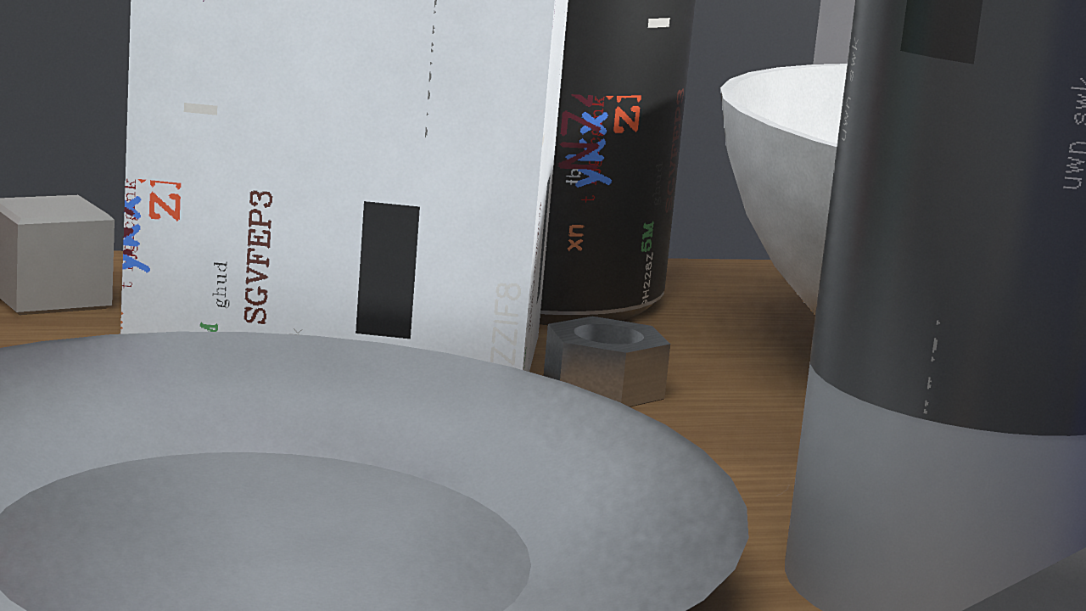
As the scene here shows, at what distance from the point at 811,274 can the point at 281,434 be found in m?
0.129

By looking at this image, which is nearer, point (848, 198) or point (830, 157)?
point (848, 198)

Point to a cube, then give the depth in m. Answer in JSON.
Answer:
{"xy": [55, 255], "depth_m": 0.478}

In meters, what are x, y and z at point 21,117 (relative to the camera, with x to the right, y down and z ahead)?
(-0.212, -0.076, 0.796)

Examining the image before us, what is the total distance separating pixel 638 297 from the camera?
517 mm

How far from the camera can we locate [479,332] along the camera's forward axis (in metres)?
0.431

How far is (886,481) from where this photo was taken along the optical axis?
0.332 meters

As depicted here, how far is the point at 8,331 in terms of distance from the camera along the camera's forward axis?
1.524ft

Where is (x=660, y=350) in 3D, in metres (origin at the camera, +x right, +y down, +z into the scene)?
(0.027, 0.010, 0.451)

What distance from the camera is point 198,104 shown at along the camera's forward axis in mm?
422

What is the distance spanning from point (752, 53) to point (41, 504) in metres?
0.578

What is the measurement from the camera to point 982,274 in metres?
0.317

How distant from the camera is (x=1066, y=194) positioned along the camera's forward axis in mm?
312

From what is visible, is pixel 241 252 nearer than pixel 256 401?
No

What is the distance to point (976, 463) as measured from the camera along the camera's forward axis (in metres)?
0.324

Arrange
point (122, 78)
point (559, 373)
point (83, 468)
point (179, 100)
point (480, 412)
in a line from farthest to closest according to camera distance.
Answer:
point (122, 78)
point (559, 373)
point (179, 100)
point (480, 412)
point (83, 468)

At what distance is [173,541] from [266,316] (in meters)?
0.101

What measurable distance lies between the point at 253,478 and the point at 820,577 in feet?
0.357
